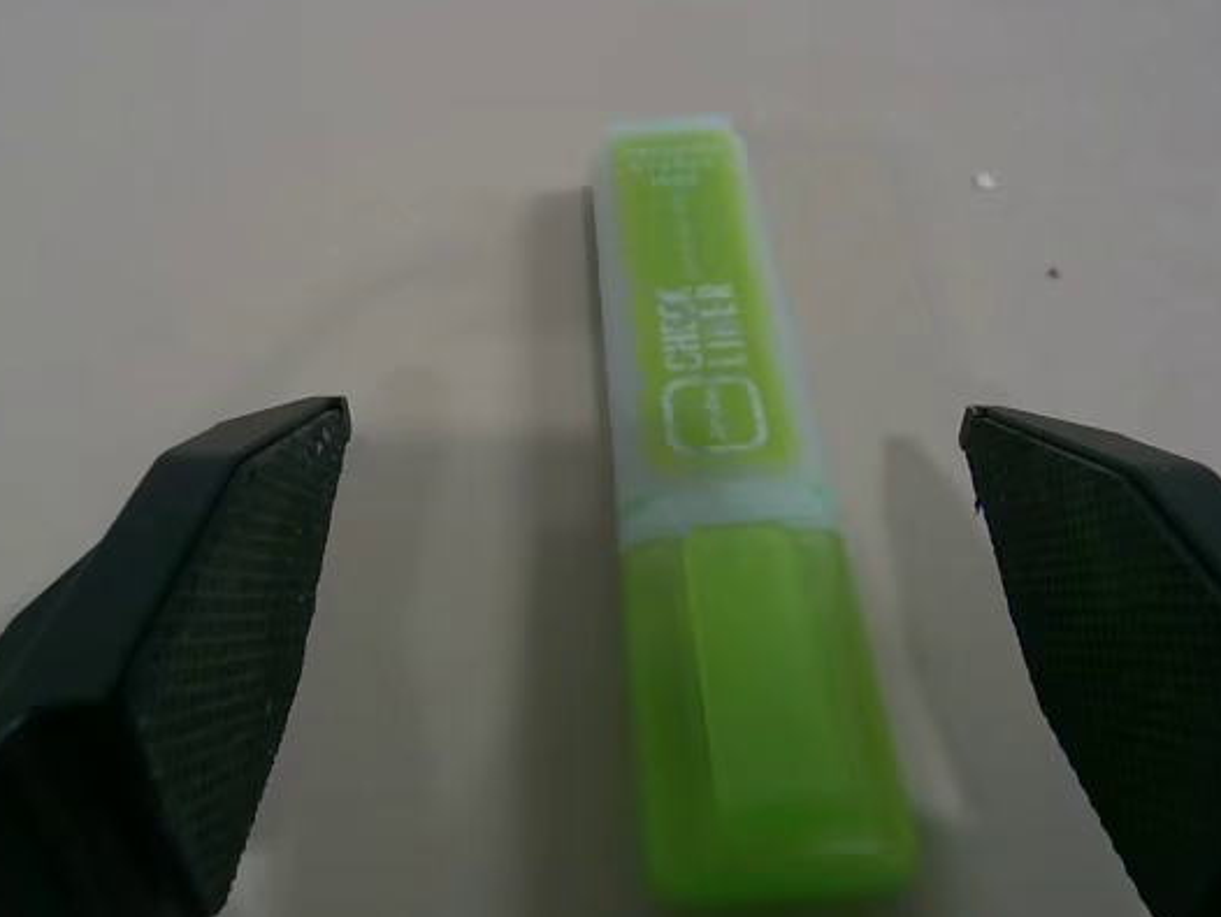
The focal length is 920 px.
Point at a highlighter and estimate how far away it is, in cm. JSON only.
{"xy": [727, 583], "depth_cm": 9.1}
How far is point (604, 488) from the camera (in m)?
0.118
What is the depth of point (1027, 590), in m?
0.086
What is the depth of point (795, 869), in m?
0.077
